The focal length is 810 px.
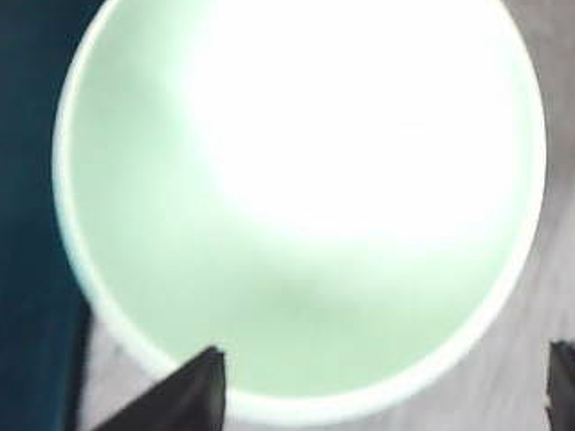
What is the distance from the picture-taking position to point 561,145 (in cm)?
24.5

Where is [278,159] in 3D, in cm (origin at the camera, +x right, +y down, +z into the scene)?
(-0.3, -1.9, 27.9)

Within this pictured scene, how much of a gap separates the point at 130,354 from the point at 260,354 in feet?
0.240

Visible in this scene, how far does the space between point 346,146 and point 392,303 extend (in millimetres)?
57

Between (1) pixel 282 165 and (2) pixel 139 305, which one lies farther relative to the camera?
(1) pixel 282 165

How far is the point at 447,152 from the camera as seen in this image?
25.5cm

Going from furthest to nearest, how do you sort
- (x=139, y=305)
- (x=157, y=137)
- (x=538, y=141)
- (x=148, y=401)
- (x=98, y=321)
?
(x=98, y=321) → (x=157, y=137) → (x=139, y=305) → (x=538, y=141) → (x=148, y=401)

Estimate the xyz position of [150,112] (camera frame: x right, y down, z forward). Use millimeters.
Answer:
(-43, -33, 263)

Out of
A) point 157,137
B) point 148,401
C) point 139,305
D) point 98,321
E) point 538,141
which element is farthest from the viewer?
point 98,321

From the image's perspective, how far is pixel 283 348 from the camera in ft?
0.808

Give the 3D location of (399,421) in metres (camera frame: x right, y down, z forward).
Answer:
(0.037, 0.067, 0.267)

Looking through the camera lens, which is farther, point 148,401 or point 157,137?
point 157,137

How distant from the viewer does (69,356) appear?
0.298m

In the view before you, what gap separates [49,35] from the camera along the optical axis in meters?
0.301

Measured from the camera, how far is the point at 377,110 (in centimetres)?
26.6

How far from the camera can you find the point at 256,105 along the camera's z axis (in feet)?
0.923

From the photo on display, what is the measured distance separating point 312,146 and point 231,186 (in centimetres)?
3.2

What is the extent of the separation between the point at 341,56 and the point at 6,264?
0.468ft

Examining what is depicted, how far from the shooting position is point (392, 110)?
26.4 centimetres

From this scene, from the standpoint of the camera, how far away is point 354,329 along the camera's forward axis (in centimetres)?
24.7

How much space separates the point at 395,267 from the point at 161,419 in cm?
16.2

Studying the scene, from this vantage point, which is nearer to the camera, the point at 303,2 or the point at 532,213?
the point at 532,213

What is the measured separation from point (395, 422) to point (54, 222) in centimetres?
13.9
